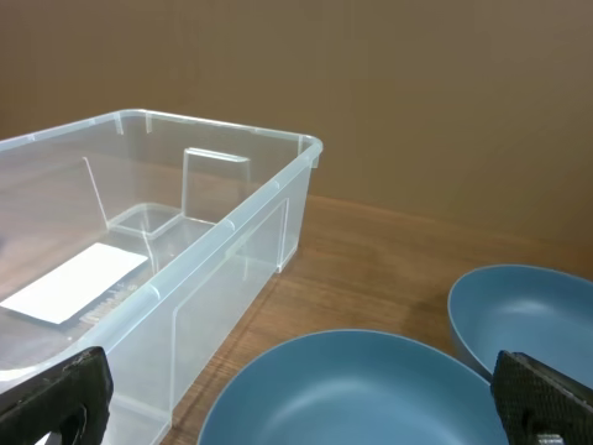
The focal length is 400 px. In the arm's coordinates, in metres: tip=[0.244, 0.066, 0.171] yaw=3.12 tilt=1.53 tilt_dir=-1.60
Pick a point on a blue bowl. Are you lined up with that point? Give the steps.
Blue bowl: at (534, 310)
Where the gripper would land if lowered vertically: below the image
Offset right in the image ≈ 0.241 m
Offset up in the image ≈ 0.254 m
Image right, in the arm's axes = (cos(yaw), sin(yaw)) = (cos(3.12), sin(3.12)) = (-1.000, 0.022)
Image up, in the arm's axes = (-sin(yaw), cos(yaw)) = (-0.022, -1.000)
Move = offset right · image right + offset up · image up = 0.241 · (-1.000, 0.022) + 0.254 · (-0.022, -1.000) = (-0.247, -0.249) m
Target = tip + move = (0.244, 0.066) + (-0.247, -0.249) = (-0.003, -0.183) m
Length of the move = √((-0.247)² + (-0.249)²) = 0.351 m
Lined up (within 0.02 m)? 0.351 ≥ 0.02, so no
